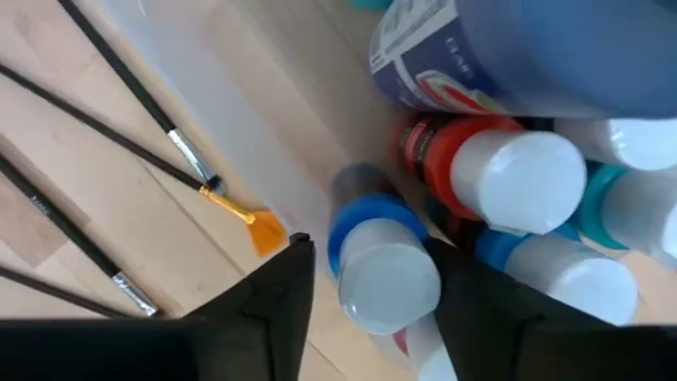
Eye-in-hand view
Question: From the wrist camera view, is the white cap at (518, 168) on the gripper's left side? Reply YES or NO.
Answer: NO.

